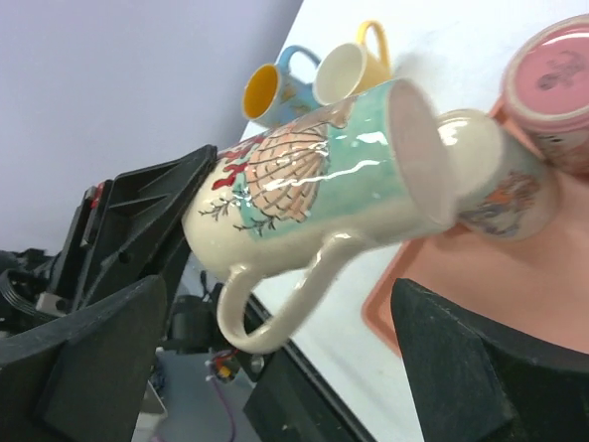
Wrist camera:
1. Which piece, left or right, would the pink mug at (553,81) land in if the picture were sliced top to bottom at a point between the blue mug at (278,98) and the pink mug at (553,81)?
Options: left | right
right
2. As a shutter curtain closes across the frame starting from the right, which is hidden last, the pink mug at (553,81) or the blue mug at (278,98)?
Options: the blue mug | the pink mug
the blue mug
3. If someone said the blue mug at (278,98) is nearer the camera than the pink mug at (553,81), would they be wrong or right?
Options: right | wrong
wrong
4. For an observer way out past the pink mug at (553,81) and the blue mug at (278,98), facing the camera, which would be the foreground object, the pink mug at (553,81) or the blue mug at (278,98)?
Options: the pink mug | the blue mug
the blue mug
